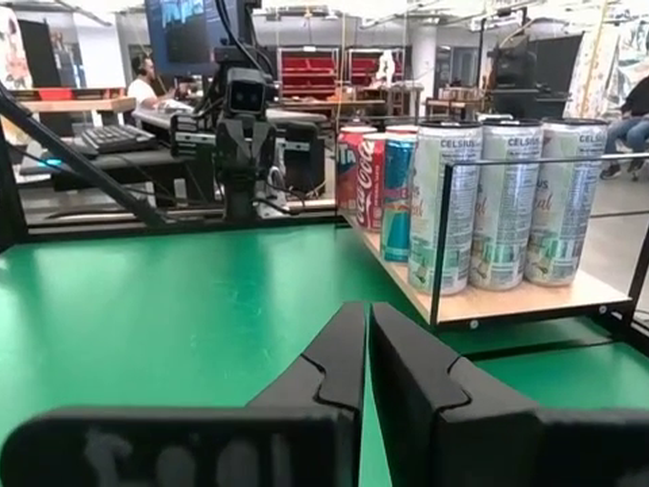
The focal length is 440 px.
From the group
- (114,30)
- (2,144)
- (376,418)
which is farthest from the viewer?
(114,30)

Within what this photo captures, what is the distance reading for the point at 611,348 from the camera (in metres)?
0.408

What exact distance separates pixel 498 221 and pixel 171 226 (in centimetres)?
52.3

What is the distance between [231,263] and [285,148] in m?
0.172

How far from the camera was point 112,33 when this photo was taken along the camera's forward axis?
3318 millimetres

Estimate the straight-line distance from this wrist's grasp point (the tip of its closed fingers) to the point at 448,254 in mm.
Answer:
304

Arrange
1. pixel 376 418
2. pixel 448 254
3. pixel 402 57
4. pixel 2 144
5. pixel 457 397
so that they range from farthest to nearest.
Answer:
pixel 402 57, pixel 2 144, pixel 448 254, pixel 376 418, pixel 457 397

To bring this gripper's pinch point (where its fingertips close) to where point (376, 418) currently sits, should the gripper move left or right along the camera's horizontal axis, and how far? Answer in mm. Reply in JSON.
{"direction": "right", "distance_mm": 28}

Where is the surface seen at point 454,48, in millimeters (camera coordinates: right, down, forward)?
(1177, -1762, 3952)

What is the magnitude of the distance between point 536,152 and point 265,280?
332 millimetres

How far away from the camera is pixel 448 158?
0.353 m

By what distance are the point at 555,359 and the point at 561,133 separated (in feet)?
0.659

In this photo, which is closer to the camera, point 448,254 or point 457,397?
point 457,397

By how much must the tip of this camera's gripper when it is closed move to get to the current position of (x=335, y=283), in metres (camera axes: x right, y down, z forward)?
(0.004, 0.030, 0.432)

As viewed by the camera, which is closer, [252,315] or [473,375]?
[473,375]

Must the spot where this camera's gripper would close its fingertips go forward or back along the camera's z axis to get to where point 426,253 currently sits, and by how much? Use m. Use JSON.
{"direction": "forward", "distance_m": 0.293}

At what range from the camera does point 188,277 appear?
553 mm

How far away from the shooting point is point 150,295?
0.510m

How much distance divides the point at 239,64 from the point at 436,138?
34.2 cm

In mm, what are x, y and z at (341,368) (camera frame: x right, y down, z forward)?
(3, 20, 70)

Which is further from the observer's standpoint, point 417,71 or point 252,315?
point 417,71

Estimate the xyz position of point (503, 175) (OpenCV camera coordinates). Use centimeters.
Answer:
(15.0, -5.7, 36.8)

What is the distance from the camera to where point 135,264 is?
596 millimetres

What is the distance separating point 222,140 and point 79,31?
3.496m

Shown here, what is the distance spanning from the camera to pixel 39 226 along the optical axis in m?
0.713

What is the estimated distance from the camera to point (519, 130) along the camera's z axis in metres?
0.352

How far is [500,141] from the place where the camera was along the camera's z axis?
1.177ft
